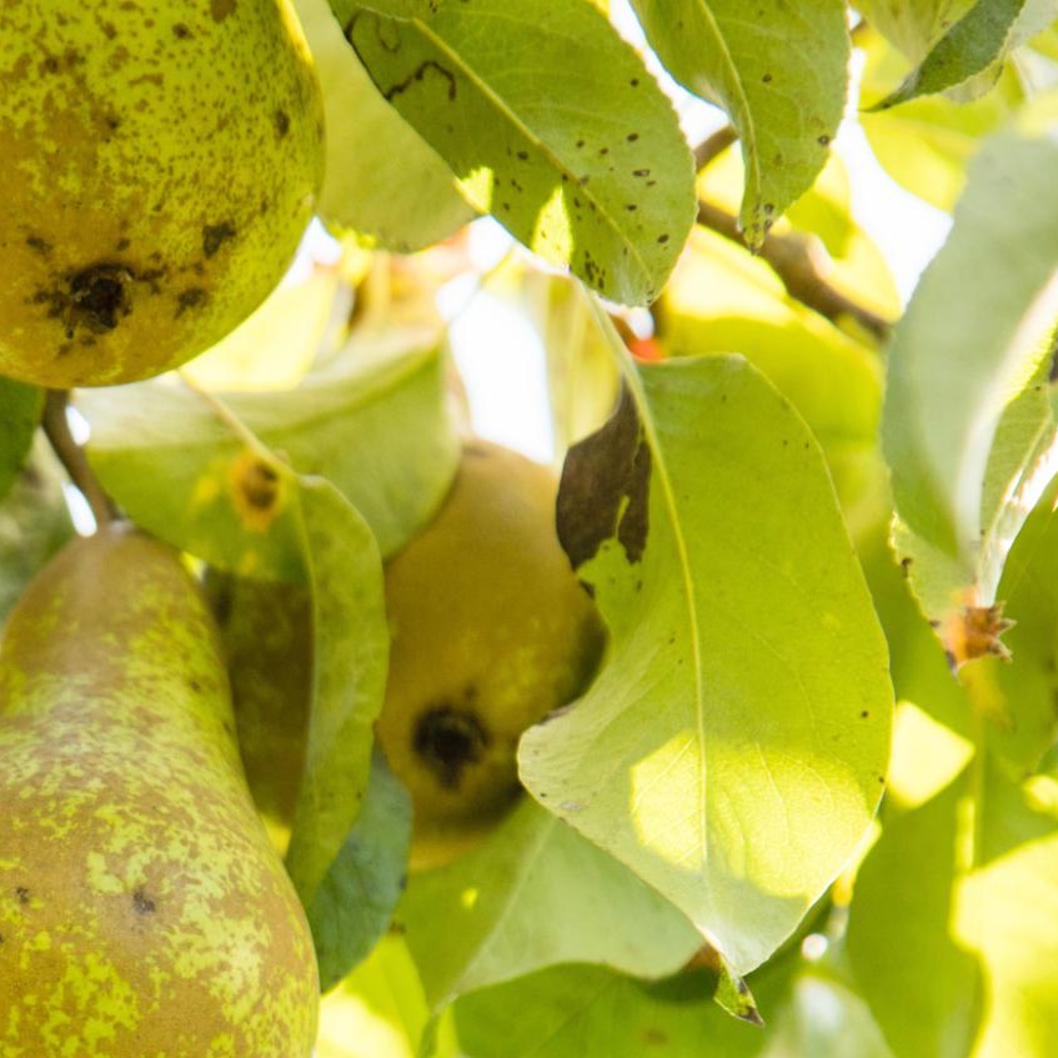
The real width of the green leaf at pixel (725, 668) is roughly 0.05 m.
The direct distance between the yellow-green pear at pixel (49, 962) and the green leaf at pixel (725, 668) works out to 0.09 m.
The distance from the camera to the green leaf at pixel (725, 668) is 0.38 m.
